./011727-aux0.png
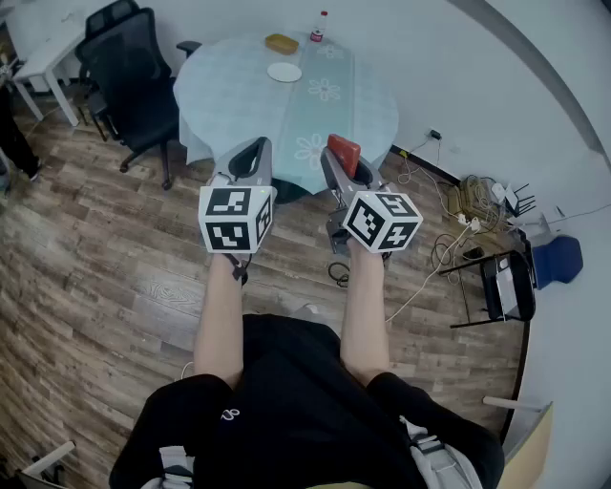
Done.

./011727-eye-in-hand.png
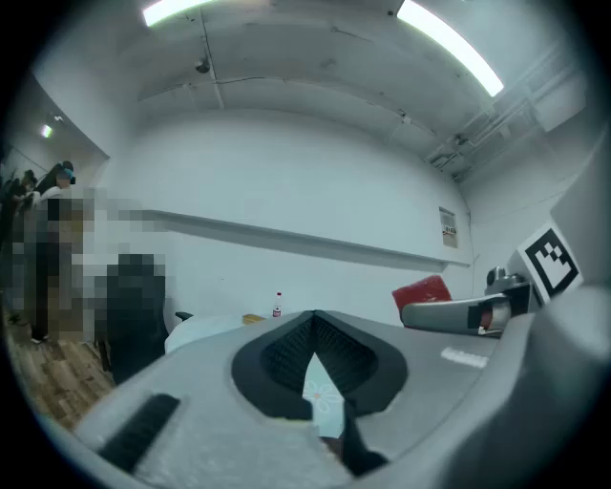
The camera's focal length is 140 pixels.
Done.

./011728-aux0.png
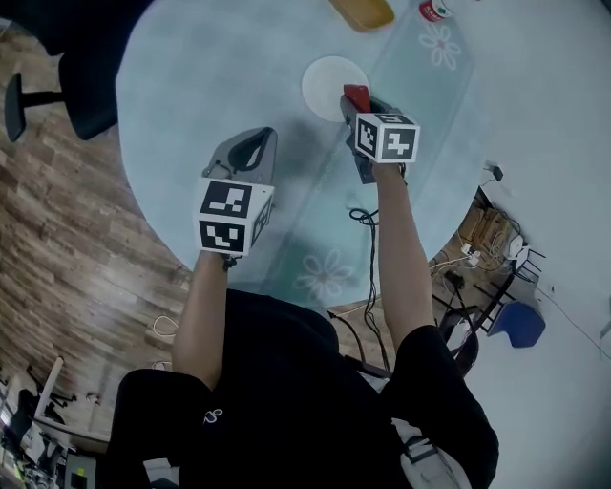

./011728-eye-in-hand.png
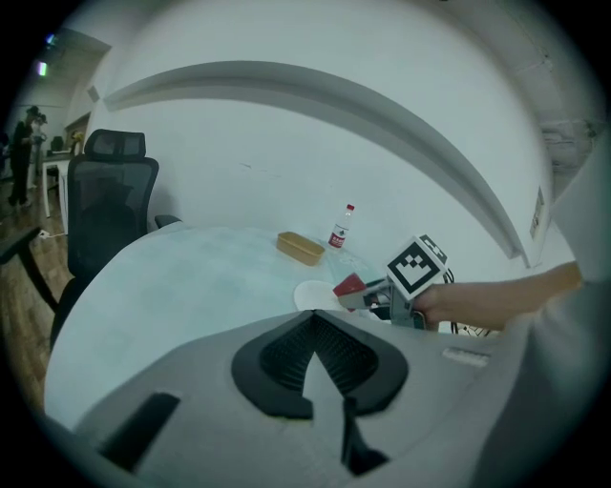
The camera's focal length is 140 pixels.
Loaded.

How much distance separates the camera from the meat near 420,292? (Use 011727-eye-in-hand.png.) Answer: approximately 0.13 meters
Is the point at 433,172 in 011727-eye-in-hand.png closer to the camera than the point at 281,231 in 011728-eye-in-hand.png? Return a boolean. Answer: false
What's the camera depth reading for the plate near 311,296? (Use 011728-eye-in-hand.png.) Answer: approximately 0.31 meters
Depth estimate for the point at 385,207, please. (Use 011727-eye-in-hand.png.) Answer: approximately 1.40 meters
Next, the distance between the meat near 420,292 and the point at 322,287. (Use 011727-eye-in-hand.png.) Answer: approximately 1.24 meters
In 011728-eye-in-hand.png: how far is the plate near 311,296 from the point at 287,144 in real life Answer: approximately 0.70 meters
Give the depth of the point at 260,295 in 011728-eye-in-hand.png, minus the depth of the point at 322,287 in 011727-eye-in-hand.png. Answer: -1.04 meters
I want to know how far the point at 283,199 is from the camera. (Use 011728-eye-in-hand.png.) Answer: approximately 0.73 meters
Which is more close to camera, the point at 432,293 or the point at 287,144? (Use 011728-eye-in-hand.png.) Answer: the point at 432,293
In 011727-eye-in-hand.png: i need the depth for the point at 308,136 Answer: approximately 1.45 meters
